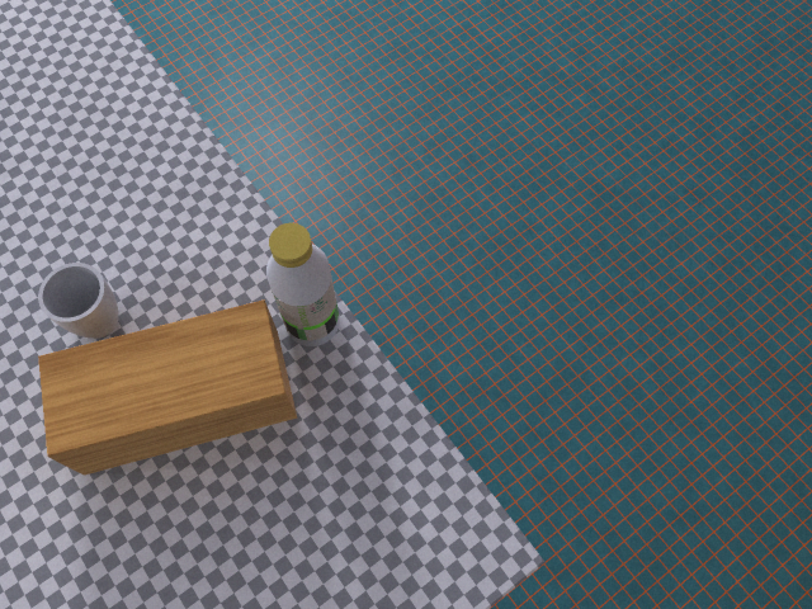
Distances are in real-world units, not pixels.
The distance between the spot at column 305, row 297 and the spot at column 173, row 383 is 12.2 cm.
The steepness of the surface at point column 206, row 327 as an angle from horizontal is 0 deg.
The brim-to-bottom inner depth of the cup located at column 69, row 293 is 5.8 cm.
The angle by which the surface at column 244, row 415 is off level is 90 deg.
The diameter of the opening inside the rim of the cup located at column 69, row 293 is 4.7 cm.
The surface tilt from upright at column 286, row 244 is 90 deg.
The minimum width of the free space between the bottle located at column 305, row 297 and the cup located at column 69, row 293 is 14.1 cm.
